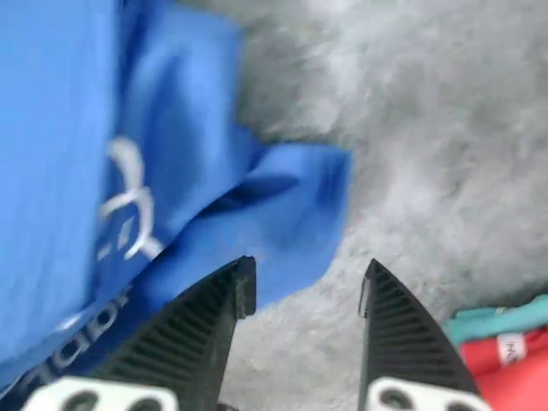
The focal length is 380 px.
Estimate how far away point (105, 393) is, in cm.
7.0
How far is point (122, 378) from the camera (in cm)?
8.0
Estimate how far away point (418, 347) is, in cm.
8.9
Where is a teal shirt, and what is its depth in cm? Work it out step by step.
Location: (500, 327)
Endpoints: (494, 307), (500, 334)
Apparent size = √((500 − 494)² + (334 − 307)²) = 28 px
True size ≈ 1.4 cm
Depth = focal length × true size ÷ apparent size = 380 × 1.4 ÷ 28 = 19.0 cm
